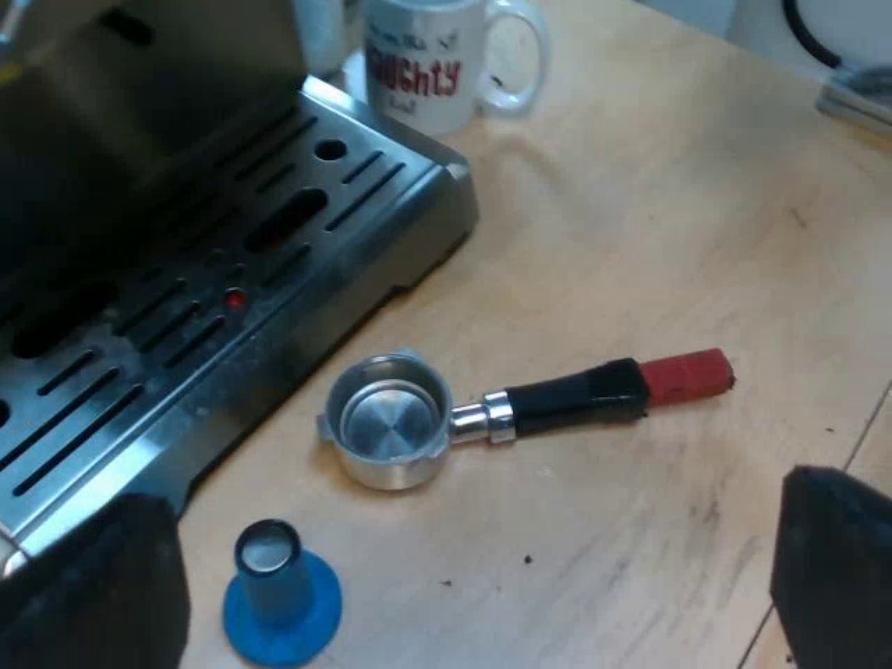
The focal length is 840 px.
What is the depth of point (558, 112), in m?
0.600
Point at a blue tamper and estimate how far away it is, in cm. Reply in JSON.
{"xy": [279, 593], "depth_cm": 32.3}
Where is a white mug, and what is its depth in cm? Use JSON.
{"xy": [441, 56], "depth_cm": 52.5}
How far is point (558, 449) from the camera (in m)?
0.432
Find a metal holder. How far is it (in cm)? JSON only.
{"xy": [386, 424], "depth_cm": 41.3}
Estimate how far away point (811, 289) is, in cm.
50.9
